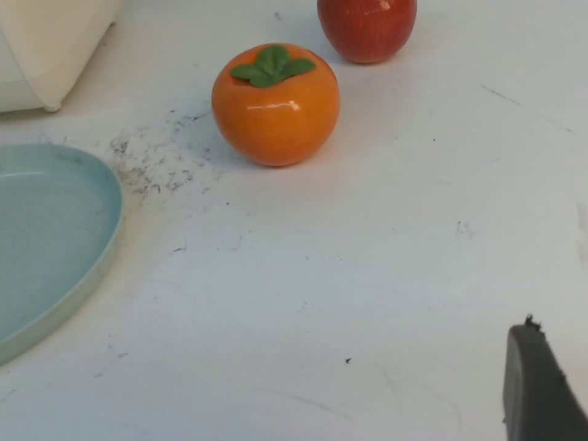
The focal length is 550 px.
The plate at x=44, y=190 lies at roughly 0.365 m from the camera.
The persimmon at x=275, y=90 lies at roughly 0.335 m from the camera.
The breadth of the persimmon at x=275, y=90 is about 0.080 m.
